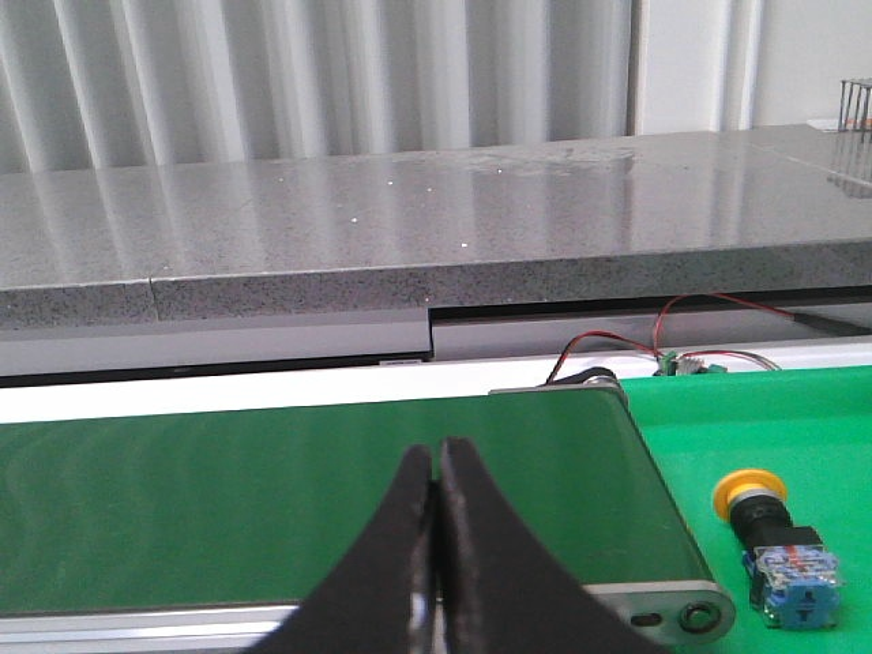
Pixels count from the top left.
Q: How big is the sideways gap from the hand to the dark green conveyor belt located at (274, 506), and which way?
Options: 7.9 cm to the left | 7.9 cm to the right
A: 7.9 cm to the left
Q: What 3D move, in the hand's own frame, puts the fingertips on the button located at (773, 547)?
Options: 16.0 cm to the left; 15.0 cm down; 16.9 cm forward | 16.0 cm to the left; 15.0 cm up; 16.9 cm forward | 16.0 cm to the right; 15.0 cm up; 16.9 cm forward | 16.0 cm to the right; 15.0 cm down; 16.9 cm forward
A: 16.0 cm to the right; 15.0 cm down; 16.9 cm forward
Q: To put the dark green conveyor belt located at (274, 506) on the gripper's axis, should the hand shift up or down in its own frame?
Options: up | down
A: down
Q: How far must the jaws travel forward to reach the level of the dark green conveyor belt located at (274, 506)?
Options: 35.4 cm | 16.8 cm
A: 16.8 cm
